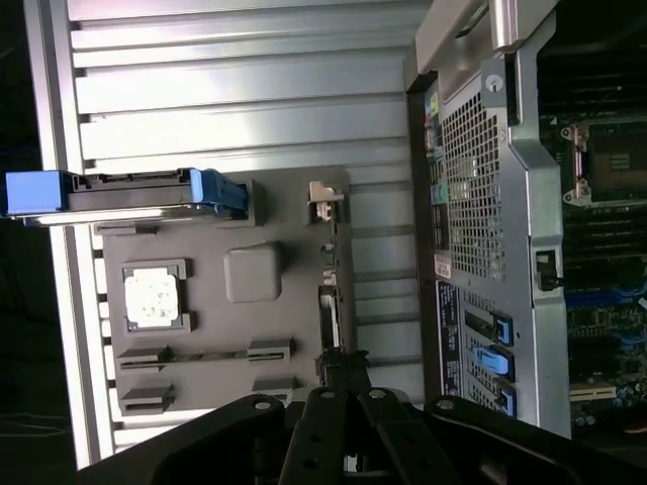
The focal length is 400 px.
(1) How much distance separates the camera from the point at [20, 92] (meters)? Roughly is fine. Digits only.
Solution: 1.17
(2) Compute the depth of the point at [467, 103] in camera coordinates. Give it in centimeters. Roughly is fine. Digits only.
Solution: 25
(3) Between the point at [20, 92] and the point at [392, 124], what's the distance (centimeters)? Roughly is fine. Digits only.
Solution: 131
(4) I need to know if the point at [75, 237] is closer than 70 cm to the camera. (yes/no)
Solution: Yes
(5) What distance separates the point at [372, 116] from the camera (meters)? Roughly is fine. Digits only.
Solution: 0.35
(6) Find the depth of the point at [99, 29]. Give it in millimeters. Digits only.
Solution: 346
